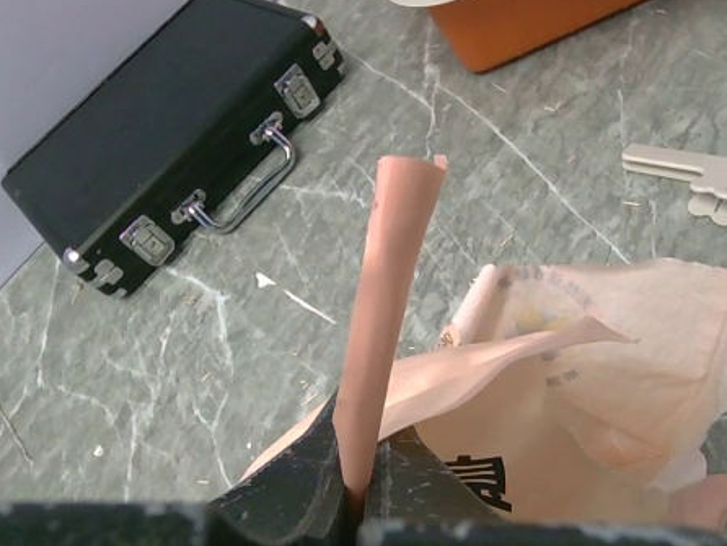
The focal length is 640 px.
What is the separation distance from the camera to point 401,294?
8.9 cm

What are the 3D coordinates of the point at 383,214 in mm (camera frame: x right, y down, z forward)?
(3, -7, 84)

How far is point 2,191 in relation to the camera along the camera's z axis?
2.165 ft

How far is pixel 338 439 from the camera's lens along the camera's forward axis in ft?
0.337

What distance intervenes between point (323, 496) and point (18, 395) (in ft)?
1.851

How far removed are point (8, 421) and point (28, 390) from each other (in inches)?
1.15

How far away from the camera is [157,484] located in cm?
44.0

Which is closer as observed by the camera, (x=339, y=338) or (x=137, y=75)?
(x=339, y=338)

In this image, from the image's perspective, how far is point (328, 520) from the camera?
7.1cm

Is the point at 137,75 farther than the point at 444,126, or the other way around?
the point at 137,75

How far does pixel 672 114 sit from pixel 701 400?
1.010ft

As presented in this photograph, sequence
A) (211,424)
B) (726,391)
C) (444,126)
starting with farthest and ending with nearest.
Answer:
1. (444,126)
2. (211,424)
3. (726,391)

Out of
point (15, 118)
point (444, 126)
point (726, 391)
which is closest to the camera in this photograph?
point (726, 391)

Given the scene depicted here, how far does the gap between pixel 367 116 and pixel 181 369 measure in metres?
0.264

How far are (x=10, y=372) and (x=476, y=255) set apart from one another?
0.433m

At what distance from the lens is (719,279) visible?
192 millimetres

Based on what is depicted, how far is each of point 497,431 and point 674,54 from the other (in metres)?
0.406

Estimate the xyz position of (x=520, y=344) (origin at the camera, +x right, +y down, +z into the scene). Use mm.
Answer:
(34, 16, 136)

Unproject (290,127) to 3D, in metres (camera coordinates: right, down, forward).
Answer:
(-0.064, -0.130, 0.590)

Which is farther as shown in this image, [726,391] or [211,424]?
[211,424]

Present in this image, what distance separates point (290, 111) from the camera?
581 mm

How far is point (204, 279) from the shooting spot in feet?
1.765

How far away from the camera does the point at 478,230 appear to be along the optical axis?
44.4 cm
